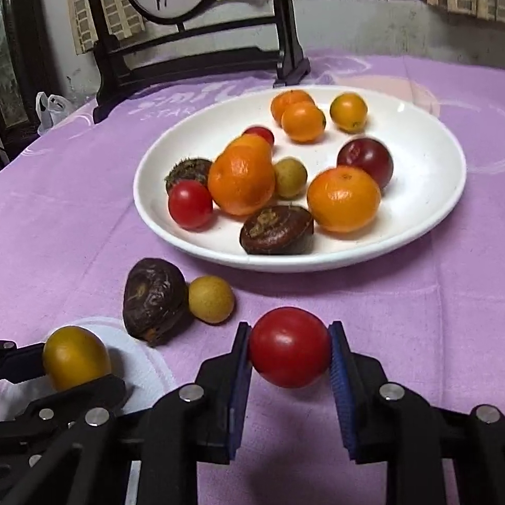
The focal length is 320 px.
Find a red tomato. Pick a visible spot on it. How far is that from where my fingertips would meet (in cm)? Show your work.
Where the fingertips would meet: pixel (295, 339), depth: about 12.9 cm
Red tomato: pixel (289, 347), depth: about 10.0 cm
Ahead = object depth - fingertip depth = 10.0 - 12.9 = -2.9 cm
Right of the fingertips: about -0.2 cm
Down from the fingertips: about -0.6 cm
Total distance = sqrt(ahead^2 + right^2 + down^2) = sqrt((-2.9)^2 + (-0.2)^2 + (-0.6)^2) = 3.0 cm
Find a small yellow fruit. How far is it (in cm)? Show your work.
Location: (211, 295)
Opposite edges: (211, 276), (211, 324)
Span in pixels = 324 - 276 = 48 px
True span: about 2.6 cm
Depth = focal length * true span / span in pixels = 320 * 2.6 / 48 = 17.3 cm
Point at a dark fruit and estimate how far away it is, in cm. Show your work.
Location: (364, 153)
Opposite edges: (344, 145), (393, 172)
Span in pixels = sqrt((393 - 344)^2 + (172 - 145)^2) = 56 px
True span: about 3.8 cm
Depth = focal length * true span / span in pixels = 320 * 3.8 / 56 = 21.7 cm
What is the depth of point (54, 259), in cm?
21.7
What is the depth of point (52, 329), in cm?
17.0
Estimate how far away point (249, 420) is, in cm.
13.1
